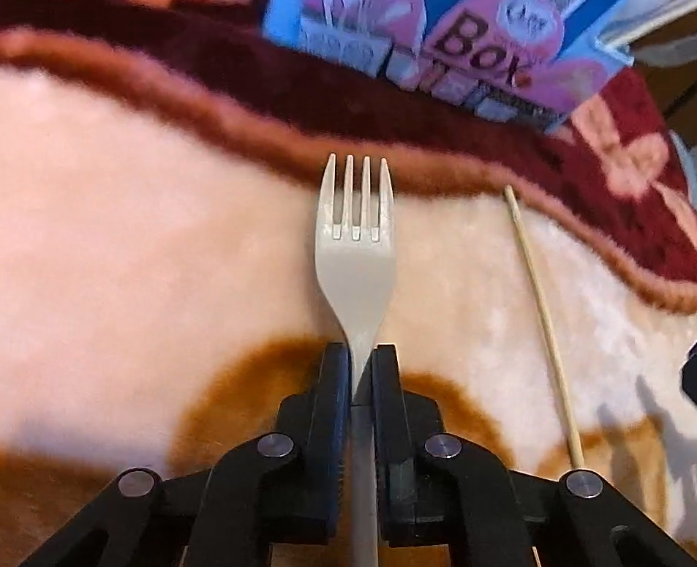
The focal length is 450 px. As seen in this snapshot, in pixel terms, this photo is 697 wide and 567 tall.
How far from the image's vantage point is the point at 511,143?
0.725ft

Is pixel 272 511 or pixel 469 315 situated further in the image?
pixel 469 315

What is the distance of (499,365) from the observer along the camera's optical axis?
161 millimetres

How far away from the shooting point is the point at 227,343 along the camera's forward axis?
0.129 meters

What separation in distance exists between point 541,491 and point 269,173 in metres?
0.131

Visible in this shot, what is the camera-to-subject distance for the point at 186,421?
0.116 meters

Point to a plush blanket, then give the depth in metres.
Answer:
(31, 266), 0.112 metres

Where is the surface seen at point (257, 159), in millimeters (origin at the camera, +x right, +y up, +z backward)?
(-33, 44, -157)

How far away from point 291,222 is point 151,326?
0.059 m

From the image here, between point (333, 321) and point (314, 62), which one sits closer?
point (333, 321)

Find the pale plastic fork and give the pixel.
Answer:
(355, 243)

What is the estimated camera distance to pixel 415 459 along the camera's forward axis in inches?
3.13

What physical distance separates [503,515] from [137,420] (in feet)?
0.311

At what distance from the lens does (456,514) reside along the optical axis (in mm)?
67

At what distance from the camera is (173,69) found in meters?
0.157

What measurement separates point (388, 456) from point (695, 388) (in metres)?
0.126

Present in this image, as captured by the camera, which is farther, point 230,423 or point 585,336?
point 585,336

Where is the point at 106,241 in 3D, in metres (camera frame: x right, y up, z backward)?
(-0.075, 0.012, -0.125)

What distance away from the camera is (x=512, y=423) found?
15.3 cm
